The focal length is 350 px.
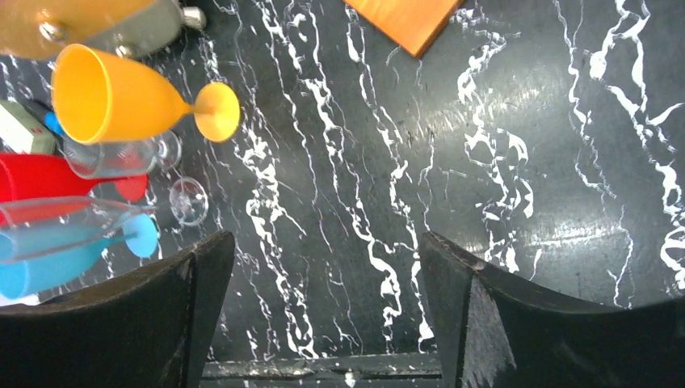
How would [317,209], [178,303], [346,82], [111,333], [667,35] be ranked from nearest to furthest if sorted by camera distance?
[111,333] → [178,303] → [667,35] → [346,82] → [317,209]

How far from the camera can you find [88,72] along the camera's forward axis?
1.088ft

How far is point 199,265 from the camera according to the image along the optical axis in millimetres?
111

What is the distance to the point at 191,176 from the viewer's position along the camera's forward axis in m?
0.48

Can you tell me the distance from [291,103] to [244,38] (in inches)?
4.11

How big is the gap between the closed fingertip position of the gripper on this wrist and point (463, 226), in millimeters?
241

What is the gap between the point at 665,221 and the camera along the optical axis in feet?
0.95

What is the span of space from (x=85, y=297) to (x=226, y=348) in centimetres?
47.8

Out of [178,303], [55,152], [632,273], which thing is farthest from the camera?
[55,152]

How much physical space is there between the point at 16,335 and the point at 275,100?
0.40 meters

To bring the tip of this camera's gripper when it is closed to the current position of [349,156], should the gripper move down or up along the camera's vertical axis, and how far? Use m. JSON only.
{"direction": "up", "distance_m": 0.063}

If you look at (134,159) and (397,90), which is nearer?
(397,90)

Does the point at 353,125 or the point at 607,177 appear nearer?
the point at 607,177

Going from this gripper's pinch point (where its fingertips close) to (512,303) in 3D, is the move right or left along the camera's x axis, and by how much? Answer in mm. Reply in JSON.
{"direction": "right", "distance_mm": 42}

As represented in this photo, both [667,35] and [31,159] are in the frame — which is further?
[31,159]

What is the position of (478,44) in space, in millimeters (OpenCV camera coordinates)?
(127, -144, 327)

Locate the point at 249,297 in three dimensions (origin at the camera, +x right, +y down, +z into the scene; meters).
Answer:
(-0.127, 0.134, 0.472)

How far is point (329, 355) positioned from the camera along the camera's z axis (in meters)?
0.43

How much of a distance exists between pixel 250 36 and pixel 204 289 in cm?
38.6

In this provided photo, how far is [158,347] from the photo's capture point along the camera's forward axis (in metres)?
0.09

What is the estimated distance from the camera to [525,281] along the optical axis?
89mm

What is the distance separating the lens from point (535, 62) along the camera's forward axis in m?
0.31

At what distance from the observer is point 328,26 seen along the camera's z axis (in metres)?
0.38

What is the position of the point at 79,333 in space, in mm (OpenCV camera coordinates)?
(-46, 24, 60)

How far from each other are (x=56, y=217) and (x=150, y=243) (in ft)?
0.70

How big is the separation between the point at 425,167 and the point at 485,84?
0.10 metres

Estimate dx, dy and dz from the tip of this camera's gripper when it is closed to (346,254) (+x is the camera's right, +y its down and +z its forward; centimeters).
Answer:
(1.2, 4.8, 25.7)
